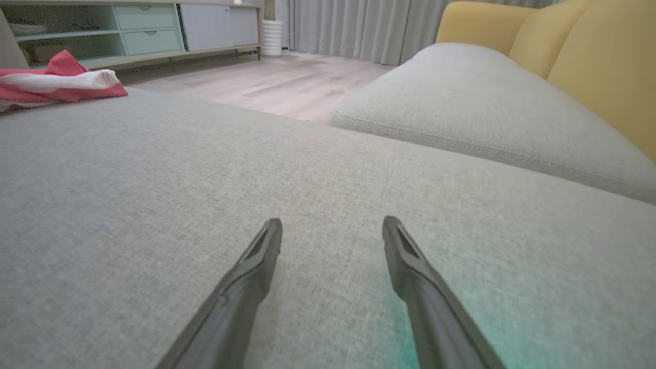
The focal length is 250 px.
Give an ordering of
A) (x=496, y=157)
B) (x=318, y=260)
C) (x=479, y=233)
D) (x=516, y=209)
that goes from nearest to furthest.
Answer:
(x=318, y=260) < (x=479, y=233) < (x=516, y=209) < (x=496, y=157)

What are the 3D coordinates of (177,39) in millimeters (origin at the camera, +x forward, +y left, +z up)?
(1879, 1155, 1268)

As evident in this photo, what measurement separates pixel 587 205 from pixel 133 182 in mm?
301

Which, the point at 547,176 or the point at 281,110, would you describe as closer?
the point at 547,176

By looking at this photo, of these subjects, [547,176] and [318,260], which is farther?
[547,176]

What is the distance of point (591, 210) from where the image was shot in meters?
0.165

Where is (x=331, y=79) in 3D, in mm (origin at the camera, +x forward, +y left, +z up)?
(2214, -30, 1106)

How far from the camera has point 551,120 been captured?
0.405 meters

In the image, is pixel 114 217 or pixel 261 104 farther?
pixel 261 104

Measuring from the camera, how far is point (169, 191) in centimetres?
14.1

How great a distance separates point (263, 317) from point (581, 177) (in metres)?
0.449

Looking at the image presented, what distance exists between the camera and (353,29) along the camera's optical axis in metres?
3.170

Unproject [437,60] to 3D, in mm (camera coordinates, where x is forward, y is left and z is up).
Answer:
(904, -398, 525)

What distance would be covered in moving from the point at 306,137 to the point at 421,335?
189 mm

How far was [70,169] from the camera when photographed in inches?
6.14

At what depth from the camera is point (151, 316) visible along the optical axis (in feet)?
0.280

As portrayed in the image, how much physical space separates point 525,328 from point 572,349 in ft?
0.053

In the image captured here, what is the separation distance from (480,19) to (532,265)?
8.827 ft

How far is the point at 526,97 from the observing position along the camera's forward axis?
0.505 m

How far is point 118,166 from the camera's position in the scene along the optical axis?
160mm

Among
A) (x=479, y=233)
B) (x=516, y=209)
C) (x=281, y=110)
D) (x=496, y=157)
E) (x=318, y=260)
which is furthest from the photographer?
(x=281, y=110)

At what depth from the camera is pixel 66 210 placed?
12.5cm

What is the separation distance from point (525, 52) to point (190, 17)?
2362 mm
